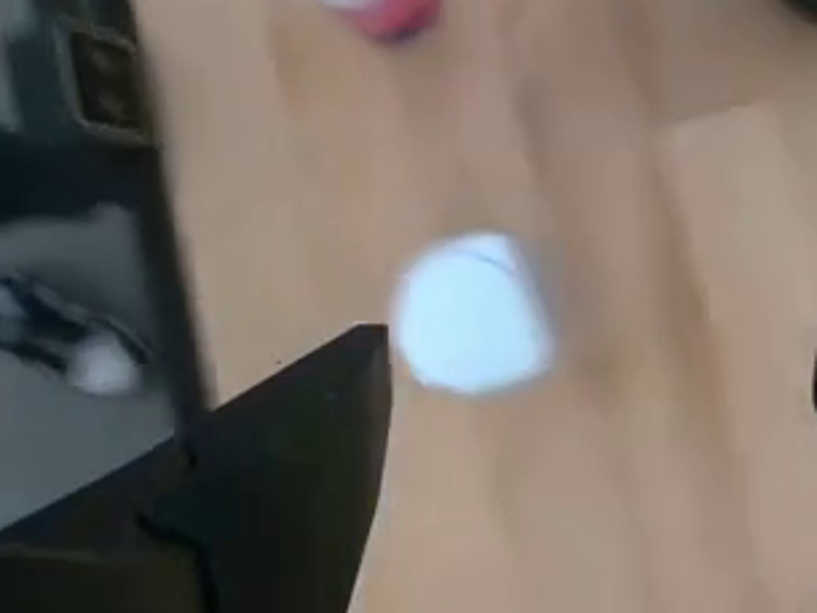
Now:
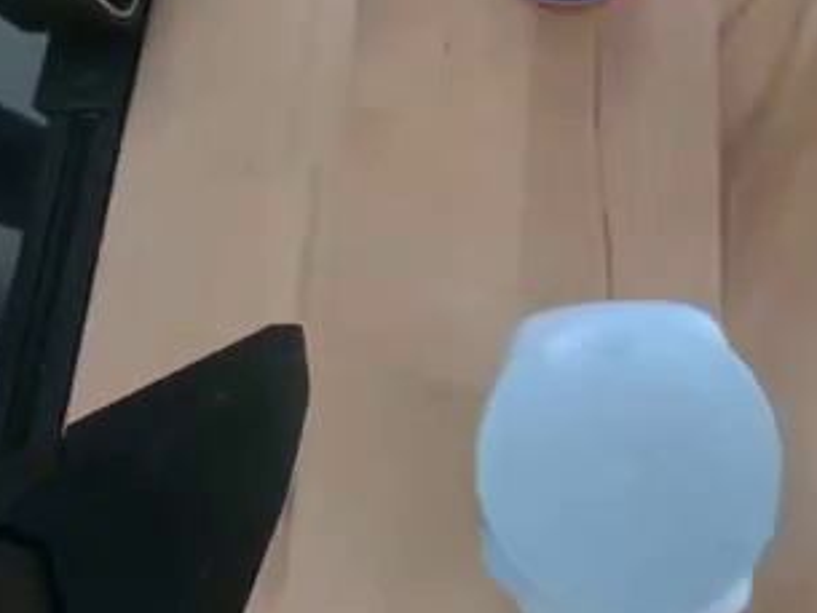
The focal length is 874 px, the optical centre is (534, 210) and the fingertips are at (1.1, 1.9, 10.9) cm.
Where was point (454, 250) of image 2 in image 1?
[384, 213]
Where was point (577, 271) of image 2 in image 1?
[455, 202]
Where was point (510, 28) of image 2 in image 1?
[373, 71]
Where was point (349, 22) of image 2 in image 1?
[280, 101]
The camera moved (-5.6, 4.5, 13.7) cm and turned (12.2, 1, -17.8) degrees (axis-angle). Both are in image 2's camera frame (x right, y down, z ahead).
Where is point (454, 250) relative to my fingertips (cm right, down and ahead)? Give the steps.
Same point in image 1: (384, 213)
Lens distortion: small
With the camera's turn undone = (384, 213) rotated by (-12.2, -1, 17.8) degrees = (343, 349)
Disparity in x = 343 - 454 = -111 px
Pixels from centre = 343 - 534 = -191 px
Depth = (focal length · move right - pixels from centre · move ahead) / disparity = (874 · (-5.6) - (-191) · 13.7) / (-111) = (-4894.4 - (-2616.7)) / (-111) = -2277.7 / (-111) = 20.5 cm
Right of the camera = (x - centre x) · depth / focal length = (454 - 534) · 20.5 / 874 = -1.9 cm
Down from the camera = (y - centre y) · depth / focal length = (250 - 210) · 20.5 / 874 = 0.9 cm
From the fingertips = (right, down, depth) - fingertips = (-1.9, 0.9, 20.5) - (1.1, 1.9, 10.9) = (-3.0, -1.0, 9.6) cm
Between the fingers? no
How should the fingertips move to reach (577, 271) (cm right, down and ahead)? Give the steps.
Same point in image 1: (455, 202)
Lens distortion: small
With the camera's turn undone = (455, 202) rotated by (-12.2, -1, 17.8) degrees = (415, 361)
Disparity in x = 415 - 577 = -162 px
Pixels from centre = 415 - 534 = -119 px
Depth = (focal length · move right - pixels from centre · move ahead) / disparity = (874 · (-5.6) - (-119) · 13.7) / (-162) = (-4894.4 - (-1630.3)) / (-162) = -3264.1 / (-162) = 20.1 cm
Right of the camera = (x - centre x) · depth / focal length = (577 - 534) · 20.1 / 874 = 1.0 cm
Down from the camera = (y - centre y) · depth / focal length = (271 - 210) · 20.1 / 874 = 1.4 cm
From the fingertips = (right, down, depth) - fingertips = (1.0, 1.4, 20.1) - (1.1, 1.9, 10.9) = (-0.1, -0.5, 9.2) cm
Between the fingers? no
